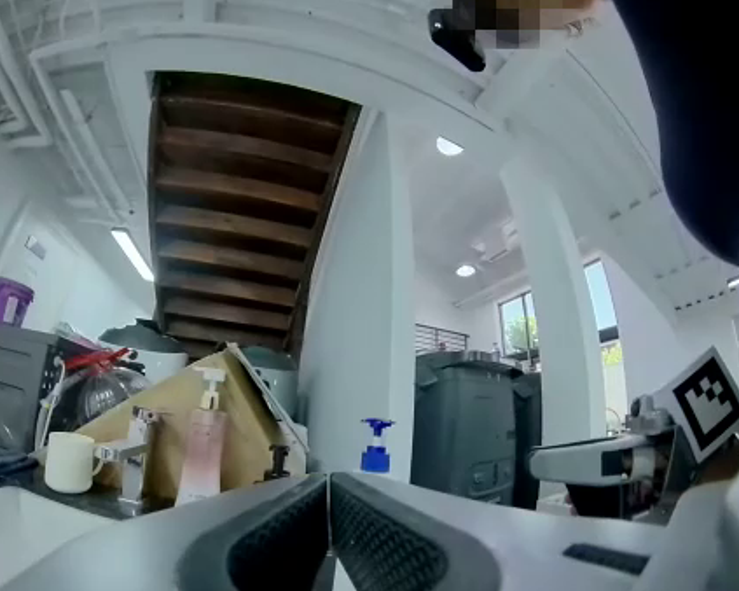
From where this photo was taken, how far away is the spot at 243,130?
Estimated at 148 cm.
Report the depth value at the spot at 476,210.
Approximately 312 cm.
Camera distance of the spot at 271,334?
It's about 233 cm away.
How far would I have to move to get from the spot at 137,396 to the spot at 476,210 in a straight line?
I'd say 345 cm.
